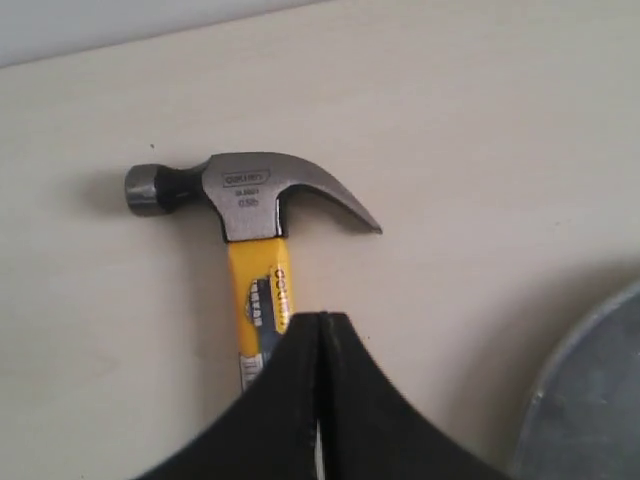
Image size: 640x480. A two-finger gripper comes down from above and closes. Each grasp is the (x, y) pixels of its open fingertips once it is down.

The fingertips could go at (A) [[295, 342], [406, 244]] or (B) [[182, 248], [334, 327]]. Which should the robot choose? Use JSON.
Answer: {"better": "B", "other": "finger_hits_object"}

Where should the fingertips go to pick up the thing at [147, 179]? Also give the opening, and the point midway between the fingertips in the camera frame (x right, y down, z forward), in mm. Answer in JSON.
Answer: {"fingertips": [[204, 241], [309, 145]], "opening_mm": 63, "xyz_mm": [-27, -11, 217]}

